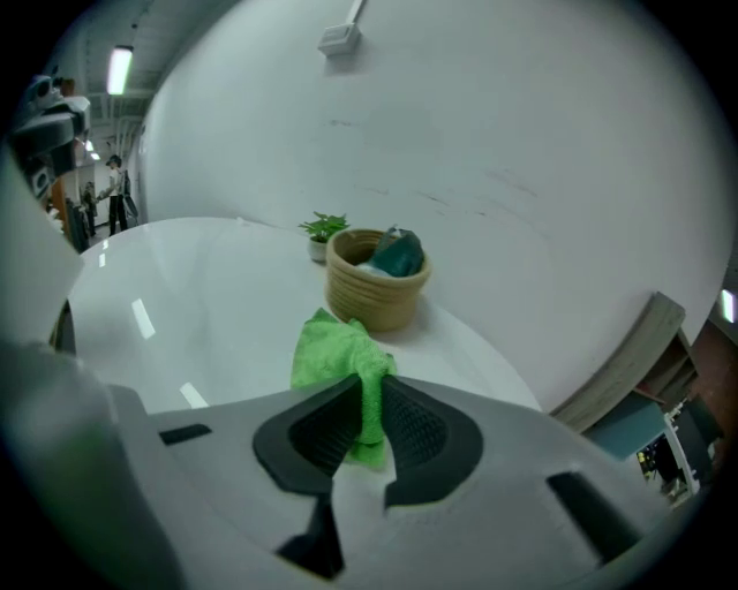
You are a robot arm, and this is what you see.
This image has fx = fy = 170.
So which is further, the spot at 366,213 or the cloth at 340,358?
the spot at 366,213
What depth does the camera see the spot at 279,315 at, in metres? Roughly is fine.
0.20 m
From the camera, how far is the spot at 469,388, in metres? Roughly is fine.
0.17 m
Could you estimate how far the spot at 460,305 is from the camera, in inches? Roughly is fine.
16 in
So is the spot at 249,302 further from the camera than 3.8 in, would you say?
yep
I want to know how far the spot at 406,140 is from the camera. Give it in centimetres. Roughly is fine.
30 cm
